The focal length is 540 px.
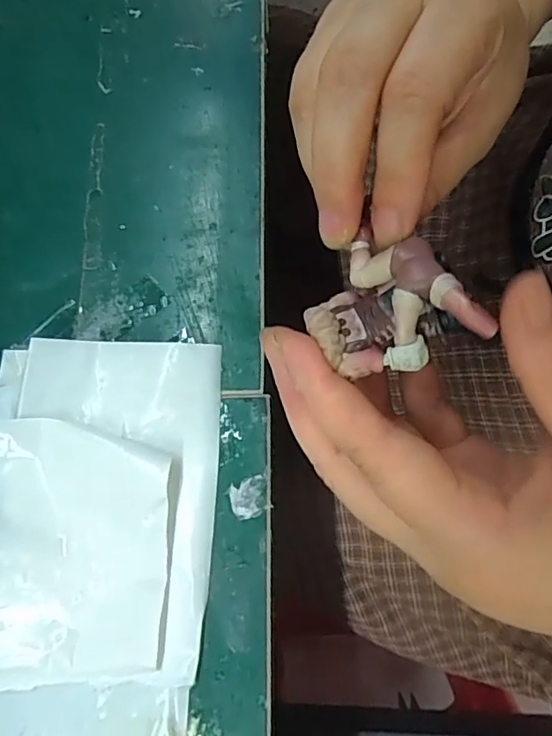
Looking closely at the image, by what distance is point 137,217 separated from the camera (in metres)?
0.27

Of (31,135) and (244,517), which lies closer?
(244,517)

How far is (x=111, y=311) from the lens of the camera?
0.860 feet

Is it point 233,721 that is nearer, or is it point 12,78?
point 233,721

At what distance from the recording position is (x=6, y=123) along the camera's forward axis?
0.925ft

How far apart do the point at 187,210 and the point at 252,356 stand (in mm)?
84

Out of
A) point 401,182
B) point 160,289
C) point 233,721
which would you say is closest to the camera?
point 401,182

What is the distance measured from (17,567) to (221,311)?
13.6 centimetres

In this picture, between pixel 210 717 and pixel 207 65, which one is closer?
pixel 210 717

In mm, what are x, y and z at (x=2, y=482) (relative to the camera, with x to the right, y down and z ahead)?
(-115, 46, 239)

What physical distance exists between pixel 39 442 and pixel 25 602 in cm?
6.3

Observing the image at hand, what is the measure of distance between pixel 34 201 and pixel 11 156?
0.03m

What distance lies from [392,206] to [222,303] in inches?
4.81

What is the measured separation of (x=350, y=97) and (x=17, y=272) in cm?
20.0

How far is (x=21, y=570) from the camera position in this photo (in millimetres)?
239

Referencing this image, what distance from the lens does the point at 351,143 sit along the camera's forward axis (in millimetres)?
146

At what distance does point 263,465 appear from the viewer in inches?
9.72

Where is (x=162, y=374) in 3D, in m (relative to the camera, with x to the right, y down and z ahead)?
(-0.051, 0.002, 0.248)

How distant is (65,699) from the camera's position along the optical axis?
23.6cm

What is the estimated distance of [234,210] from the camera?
0.27 meters

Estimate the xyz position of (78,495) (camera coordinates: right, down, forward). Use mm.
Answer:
(-83, 52, 242)

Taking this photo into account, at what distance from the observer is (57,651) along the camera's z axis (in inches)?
9.30

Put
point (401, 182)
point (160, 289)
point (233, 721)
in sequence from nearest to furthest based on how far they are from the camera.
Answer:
point (401, 182) → point (233, 721) → point (160, 289)
